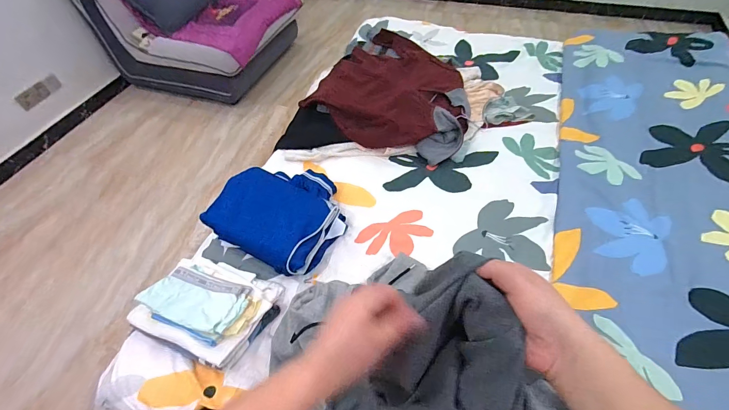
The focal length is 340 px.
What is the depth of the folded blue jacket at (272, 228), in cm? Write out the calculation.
Endpoints: (228, 179), (324, 256)
Physical span ≈ 34.5 cm
Span in pixels = √((324 − 228)² + (256 − 179)²) = 123 px
Distance = focal length × physical span / span in pixels = 340 × 34.5 / 123 = 95.4 cm
